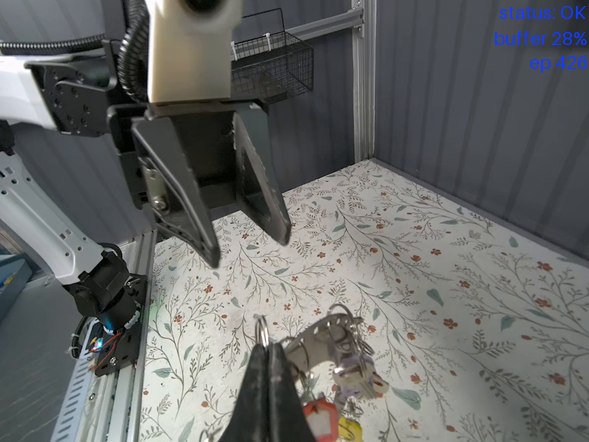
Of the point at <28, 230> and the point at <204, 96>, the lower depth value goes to the point at <204, 96>.
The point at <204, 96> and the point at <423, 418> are 394 millimeters apart.
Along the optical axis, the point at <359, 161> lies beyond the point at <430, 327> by 519 millimeters.
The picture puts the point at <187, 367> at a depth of 392 millimeters.
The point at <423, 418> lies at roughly 315 millimeters from the camera.
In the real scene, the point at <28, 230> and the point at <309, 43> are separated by 716 millimeters, point to point.
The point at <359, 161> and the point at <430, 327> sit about 626 millimeters from each other.
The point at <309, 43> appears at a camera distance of 667 millimeters.
